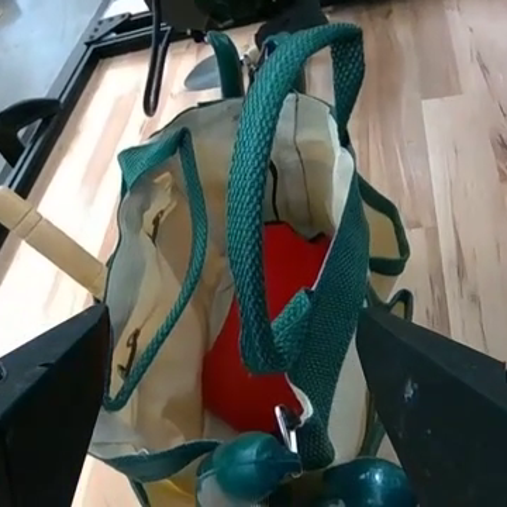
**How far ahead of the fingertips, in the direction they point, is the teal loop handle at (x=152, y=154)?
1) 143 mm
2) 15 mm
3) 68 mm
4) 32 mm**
1

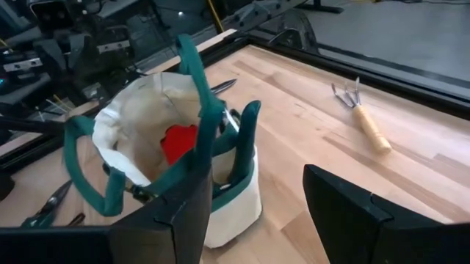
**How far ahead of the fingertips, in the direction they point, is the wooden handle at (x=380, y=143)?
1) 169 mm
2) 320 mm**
1

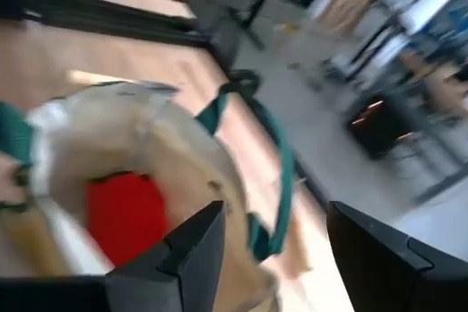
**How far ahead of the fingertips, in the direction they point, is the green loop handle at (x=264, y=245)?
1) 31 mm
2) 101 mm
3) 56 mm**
3

